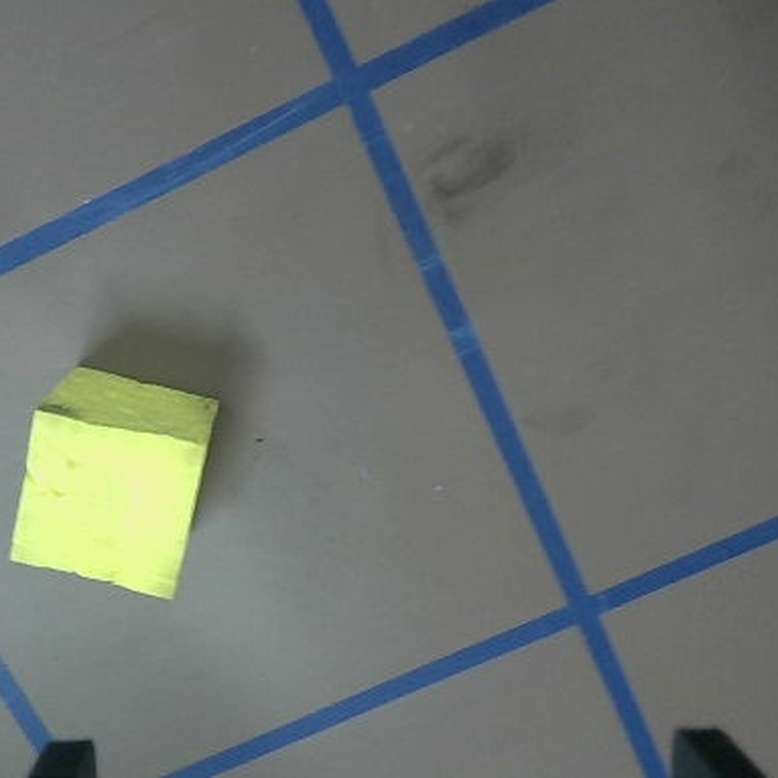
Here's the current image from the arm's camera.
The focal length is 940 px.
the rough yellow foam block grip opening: 2.4 inches
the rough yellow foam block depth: 13.1 inches
